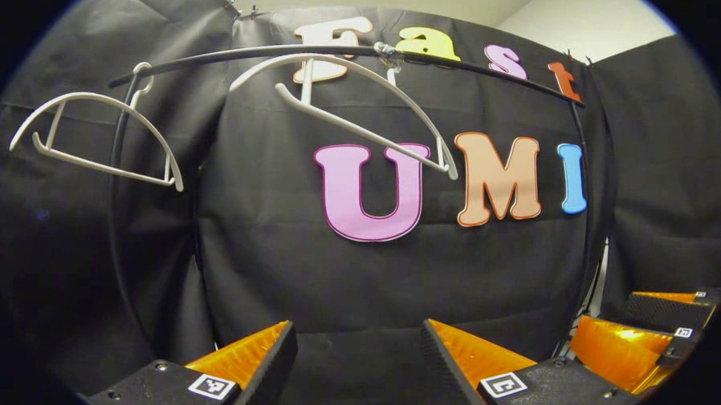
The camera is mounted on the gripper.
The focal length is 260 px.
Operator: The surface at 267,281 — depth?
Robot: 0.583 m, roughly.
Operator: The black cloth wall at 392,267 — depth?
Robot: 0.640 m, roughly.
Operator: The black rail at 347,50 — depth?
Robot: 0.284 m, roughly.
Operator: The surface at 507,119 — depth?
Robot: 0.675 m, roughly.
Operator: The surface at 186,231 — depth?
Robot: 0.533 m, roughly.
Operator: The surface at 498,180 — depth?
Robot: 0.646 m, roughly.
